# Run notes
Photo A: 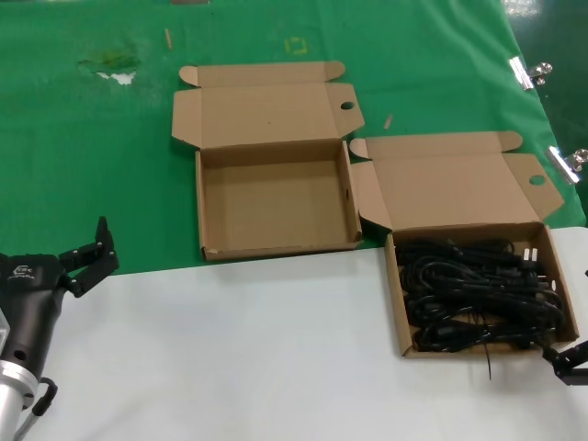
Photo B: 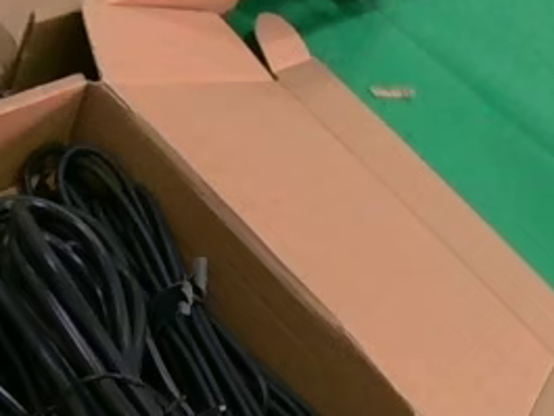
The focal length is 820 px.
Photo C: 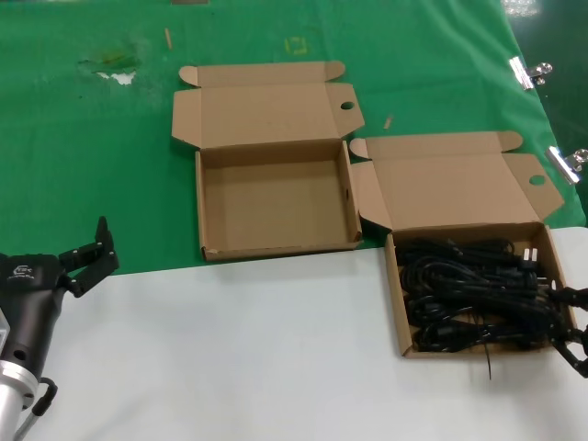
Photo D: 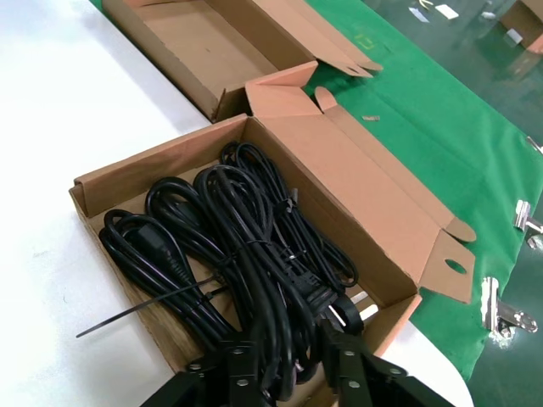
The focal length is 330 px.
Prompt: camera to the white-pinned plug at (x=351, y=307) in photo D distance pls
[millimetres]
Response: 272mm or so.

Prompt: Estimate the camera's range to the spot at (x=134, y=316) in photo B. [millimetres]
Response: 300mm from the camera.

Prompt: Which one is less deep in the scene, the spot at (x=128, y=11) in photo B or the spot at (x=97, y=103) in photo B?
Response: The spot at (x=97, y=103) in photo B is nearer the lens.

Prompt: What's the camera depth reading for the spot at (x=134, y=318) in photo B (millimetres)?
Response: It's about 298mm away.

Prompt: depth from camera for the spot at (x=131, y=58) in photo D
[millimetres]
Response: Somewhere near 411mm.

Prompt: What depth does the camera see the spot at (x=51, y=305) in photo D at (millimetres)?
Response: Roughly 243mm from the viewpoint.

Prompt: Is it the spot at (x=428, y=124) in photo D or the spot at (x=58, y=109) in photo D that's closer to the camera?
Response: The spot at (x=58, y=109) in photo D is nearer the lens.

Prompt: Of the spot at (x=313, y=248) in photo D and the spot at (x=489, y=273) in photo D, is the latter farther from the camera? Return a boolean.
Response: True

